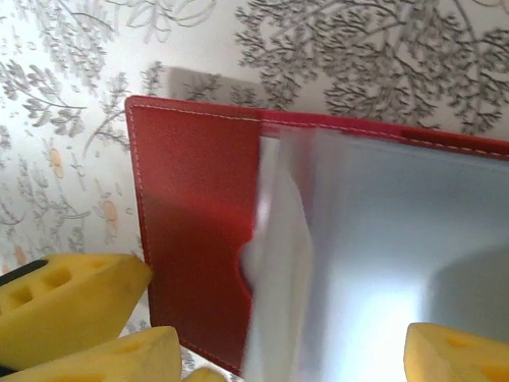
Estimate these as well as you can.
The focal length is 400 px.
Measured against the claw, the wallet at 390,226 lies right.
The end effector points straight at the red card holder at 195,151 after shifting 3.2 centimeters left and 2.7 centimeters up.
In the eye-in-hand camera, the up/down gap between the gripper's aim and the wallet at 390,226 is 2.0 centimeters up.
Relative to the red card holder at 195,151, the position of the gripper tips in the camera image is lower.
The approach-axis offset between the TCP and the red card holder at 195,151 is 5.8 centimeters.
